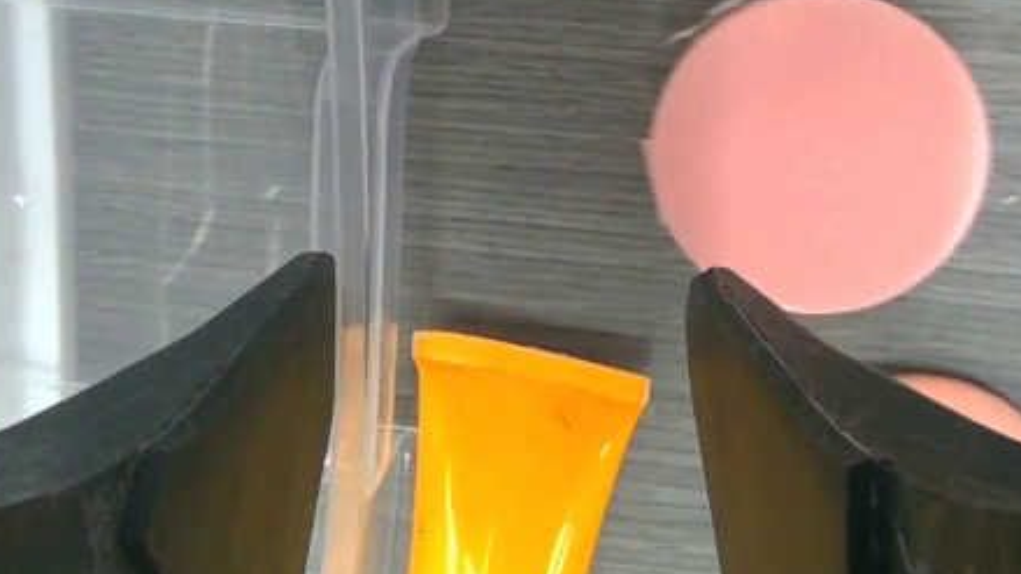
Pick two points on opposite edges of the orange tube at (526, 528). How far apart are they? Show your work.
Real size ~ 3.6 cm
Edge pixels: (412, 521), (600, 534)
Size in the image = sqrt((600 - 412)**2 + (534 - 521)**2) = 188 px
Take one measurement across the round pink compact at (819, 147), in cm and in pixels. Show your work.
Real size ~ 5.5 cm
Edge pixels: (670, 76), (974, 221)
Size in the image = sqrt((974 - 670)**2 + (221 - 76)**2) = 337 px
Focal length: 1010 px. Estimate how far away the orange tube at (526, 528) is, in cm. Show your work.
Depth = focal length * real size / size in the image = 1010 * 3.6 / 188 = 19.3 cm
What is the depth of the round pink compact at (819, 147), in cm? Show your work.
Depth = focal length * real size / size in the image = 1010 * 5.5 / 337 = 16.5 cm
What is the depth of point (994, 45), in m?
0.172
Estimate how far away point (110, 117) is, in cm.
20.9
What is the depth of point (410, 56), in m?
0.193
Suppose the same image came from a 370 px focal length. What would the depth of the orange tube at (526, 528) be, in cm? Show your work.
Depth = focal length * real size / size in the image = 370 * 3.6 / 188 = 7.1 cm
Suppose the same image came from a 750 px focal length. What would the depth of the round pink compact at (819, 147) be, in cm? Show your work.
Depth = focal length * real size / size in the image = 750 * 5.5 / 337 = 12.2 cm
